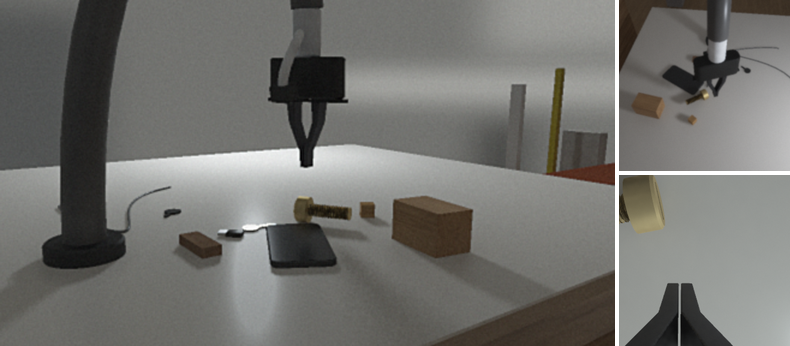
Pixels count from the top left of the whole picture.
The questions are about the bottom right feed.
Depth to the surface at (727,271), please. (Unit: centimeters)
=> 19.2 centimeters.
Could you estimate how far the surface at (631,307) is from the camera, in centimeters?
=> 19.4 centimeters.
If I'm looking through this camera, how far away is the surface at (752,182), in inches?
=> 6.7 inches.
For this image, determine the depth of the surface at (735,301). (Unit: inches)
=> 8.0 inches.
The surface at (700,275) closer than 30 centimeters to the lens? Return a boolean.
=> True
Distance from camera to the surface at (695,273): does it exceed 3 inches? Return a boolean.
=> True
